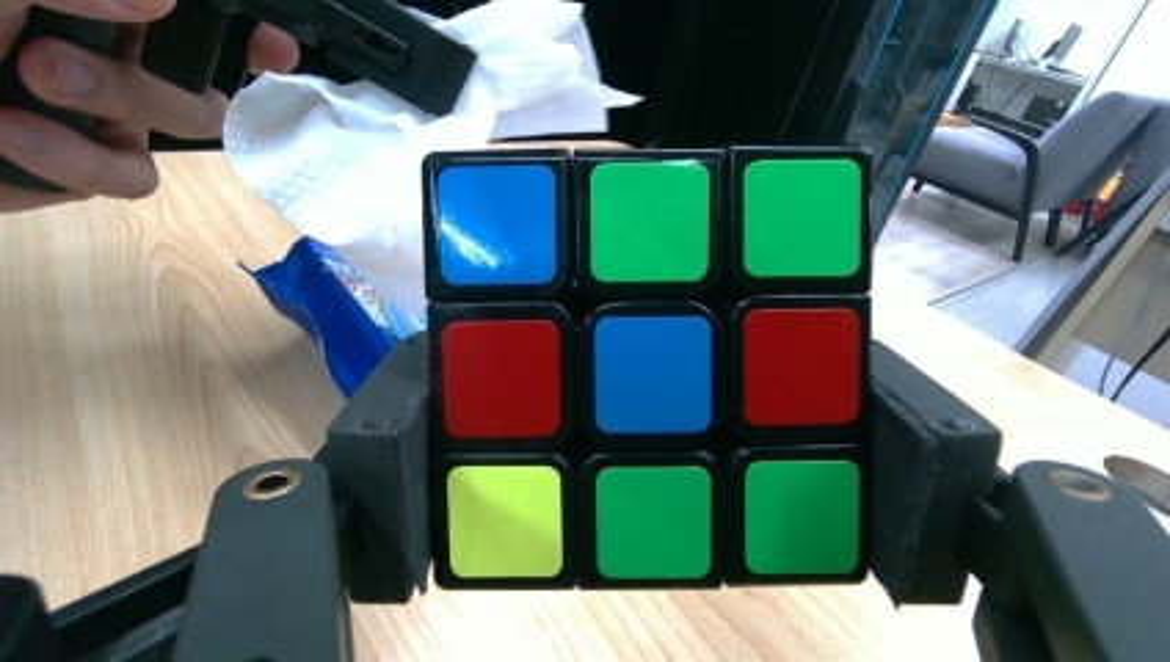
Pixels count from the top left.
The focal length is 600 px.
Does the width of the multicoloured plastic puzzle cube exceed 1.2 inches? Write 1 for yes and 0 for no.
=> 1
